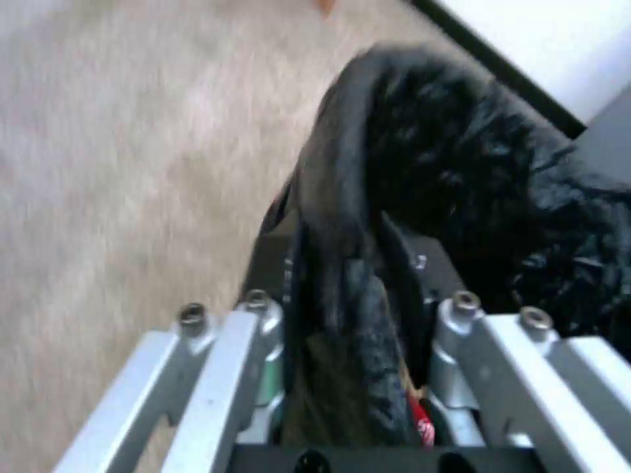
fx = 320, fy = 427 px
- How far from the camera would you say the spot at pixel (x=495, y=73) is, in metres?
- 0.988 metres
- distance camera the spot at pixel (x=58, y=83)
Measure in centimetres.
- 39.9 centimetres
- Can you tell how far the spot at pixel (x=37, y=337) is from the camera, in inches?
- 11.4 inches
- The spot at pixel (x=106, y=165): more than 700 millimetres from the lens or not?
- no
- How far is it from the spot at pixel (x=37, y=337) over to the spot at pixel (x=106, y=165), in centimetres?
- 16.1 centimetres
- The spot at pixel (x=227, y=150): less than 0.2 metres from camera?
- no
